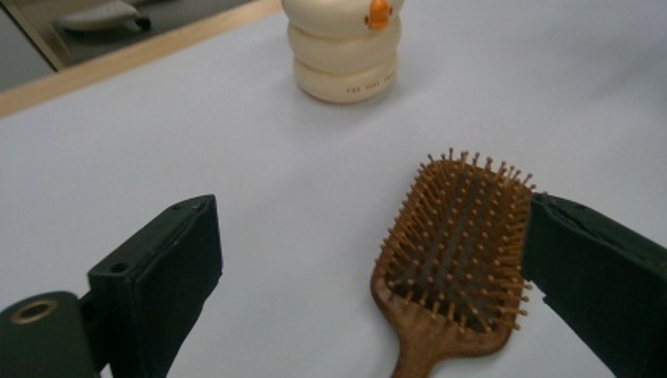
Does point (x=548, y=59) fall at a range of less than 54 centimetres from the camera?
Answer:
yes
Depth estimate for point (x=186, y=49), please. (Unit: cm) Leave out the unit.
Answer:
40
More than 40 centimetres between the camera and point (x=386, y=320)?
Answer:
no
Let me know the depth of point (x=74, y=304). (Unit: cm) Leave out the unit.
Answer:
6
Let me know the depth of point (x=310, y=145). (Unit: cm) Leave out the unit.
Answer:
30
